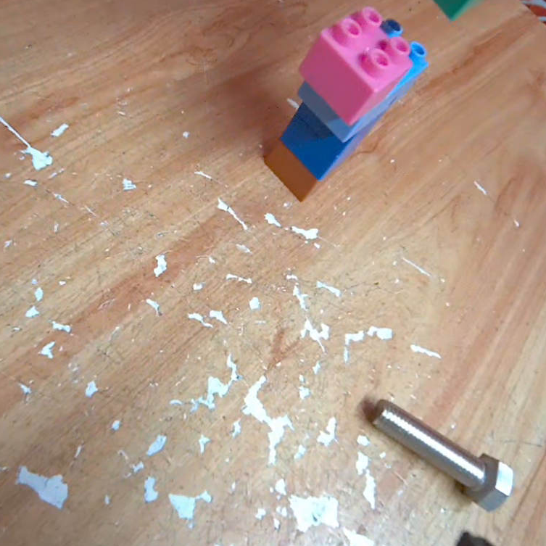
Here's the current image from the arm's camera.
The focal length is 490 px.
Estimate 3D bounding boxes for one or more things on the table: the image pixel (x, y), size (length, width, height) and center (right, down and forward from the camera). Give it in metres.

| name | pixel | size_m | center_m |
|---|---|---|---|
| metal hex bolt | [488, 481] | [0.067, 0.017, 0.022] | [0.075, 0.078, 0.239] |

